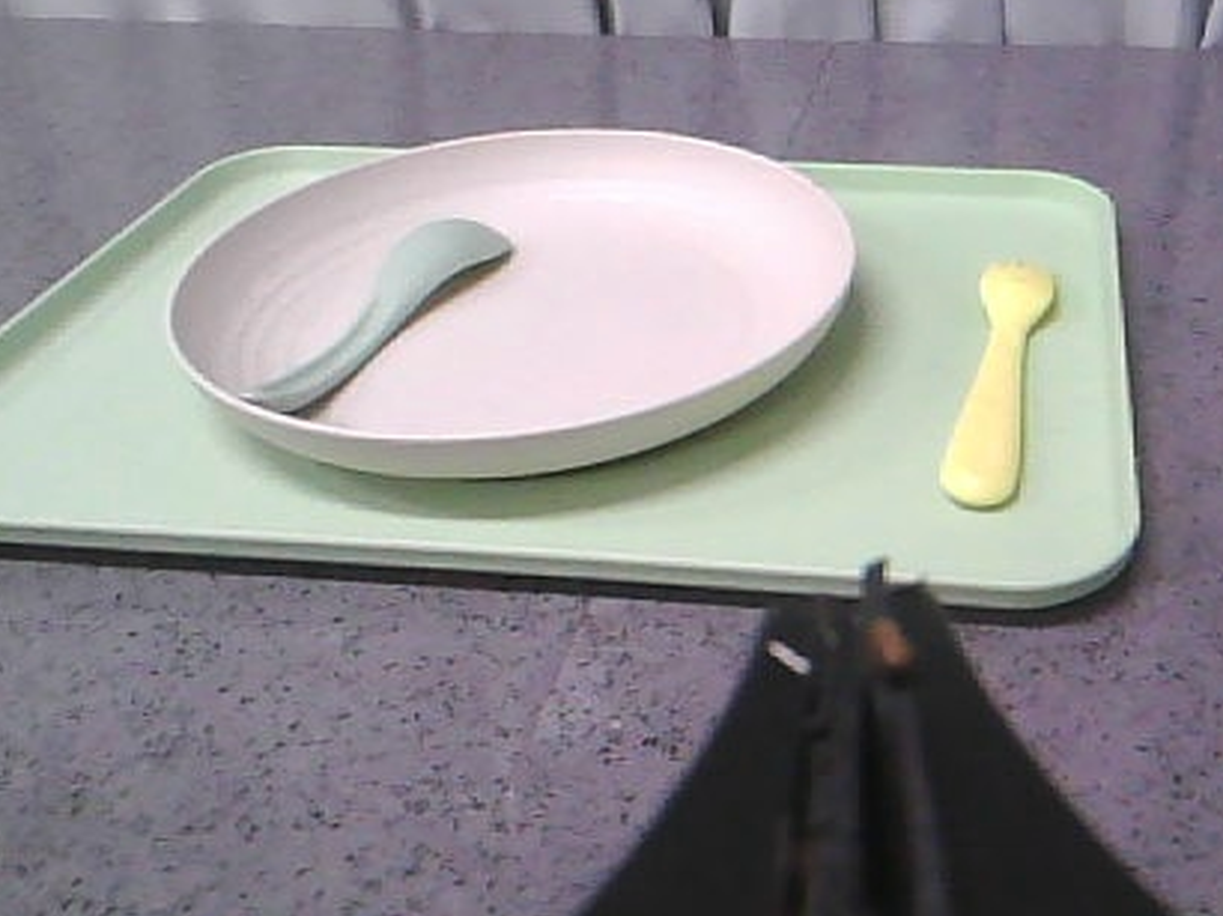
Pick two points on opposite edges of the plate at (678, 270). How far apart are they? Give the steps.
Physical size: about 21.6 cm
Edge pixels: (173, 350), (853, 259)
Size in pixels = sqrt((853 - 173)^2 + (350 - 259)^2) = 686 px
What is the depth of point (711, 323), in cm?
51.5
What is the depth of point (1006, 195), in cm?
59.9
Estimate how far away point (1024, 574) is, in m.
0.389
